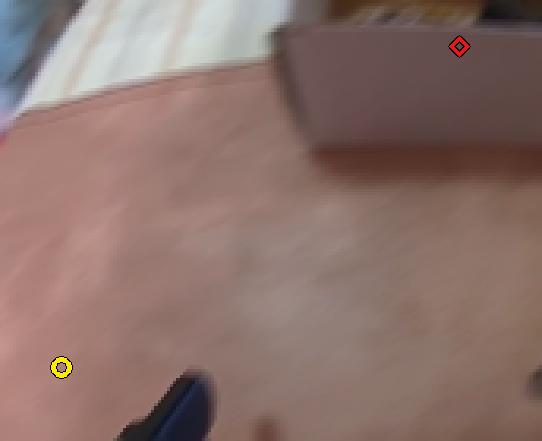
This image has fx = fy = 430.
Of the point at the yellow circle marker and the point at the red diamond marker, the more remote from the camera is the point at the yellow circle marker.
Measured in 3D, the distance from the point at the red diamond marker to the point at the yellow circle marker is 21 cm.
